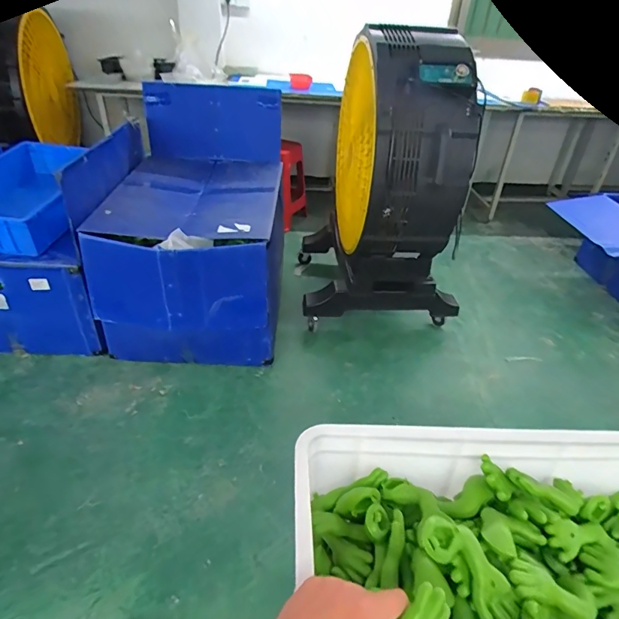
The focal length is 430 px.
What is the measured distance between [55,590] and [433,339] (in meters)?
1.597

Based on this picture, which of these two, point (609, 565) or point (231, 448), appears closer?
point (609, 565)

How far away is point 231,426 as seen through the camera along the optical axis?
1.460 m

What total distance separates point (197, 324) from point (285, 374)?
0.406 metres

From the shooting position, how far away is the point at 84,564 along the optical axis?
3.644 ft

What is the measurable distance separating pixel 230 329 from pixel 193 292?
191 mm

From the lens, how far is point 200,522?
3.980ft

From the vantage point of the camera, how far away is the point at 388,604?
1.214 ft

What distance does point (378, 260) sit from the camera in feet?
5.603

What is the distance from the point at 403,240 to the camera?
64.76 inches

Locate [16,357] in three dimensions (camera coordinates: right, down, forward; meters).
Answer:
(-1.153, 0.188, 1.700)

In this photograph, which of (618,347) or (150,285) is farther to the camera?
(618,347)

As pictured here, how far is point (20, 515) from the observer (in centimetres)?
120.9

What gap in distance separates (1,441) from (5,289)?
0.522 m

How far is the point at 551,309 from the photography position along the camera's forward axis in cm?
215.4

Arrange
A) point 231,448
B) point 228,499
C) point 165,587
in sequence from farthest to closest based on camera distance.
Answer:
1. point 231,448
2. point 228,499
3. point 165,587

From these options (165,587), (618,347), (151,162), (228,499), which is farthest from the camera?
(151,162)

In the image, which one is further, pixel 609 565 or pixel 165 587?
pixel 165 587

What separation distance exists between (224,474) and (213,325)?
1.646 ft

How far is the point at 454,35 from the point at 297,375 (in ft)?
4.528

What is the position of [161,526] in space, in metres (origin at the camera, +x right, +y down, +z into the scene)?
(-0.413, 0.605, 1.200)

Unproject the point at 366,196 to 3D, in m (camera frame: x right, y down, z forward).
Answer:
(0.213, -0.419, 1.599)

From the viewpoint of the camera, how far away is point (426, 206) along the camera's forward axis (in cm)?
152.0
